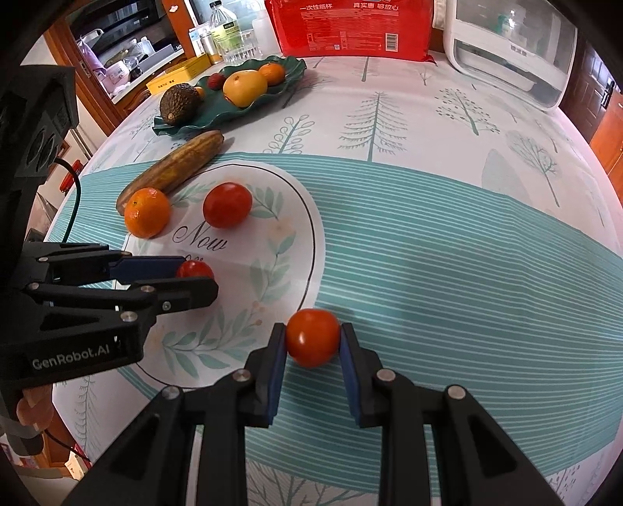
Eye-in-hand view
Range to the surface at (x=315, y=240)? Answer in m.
Roughly 0.156 m

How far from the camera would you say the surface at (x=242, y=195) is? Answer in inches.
Roughly 6.1 in

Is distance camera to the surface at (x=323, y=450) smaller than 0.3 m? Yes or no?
Yes

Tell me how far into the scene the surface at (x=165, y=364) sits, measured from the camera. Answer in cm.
Roughly 13.4 cm

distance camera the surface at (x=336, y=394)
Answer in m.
Roughly 0.116 m

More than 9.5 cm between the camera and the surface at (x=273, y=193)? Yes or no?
Yes

